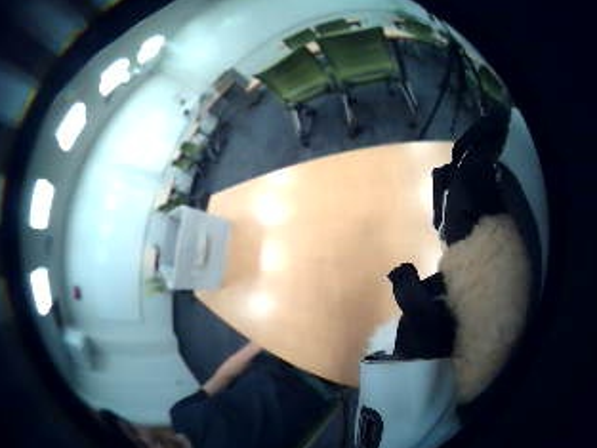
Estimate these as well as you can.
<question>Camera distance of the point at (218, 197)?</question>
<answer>Approximately 54 cm</answer>
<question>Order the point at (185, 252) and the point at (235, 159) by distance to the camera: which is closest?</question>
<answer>The point at (185, 252)</answer>
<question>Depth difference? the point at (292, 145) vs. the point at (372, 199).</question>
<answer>Approximately 123 cm</answer>
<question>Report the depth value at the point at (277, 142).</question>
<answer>Approximately 165 cm</answer>
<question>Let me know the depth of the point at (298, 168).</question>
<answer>Approximately 37 cm</answer>
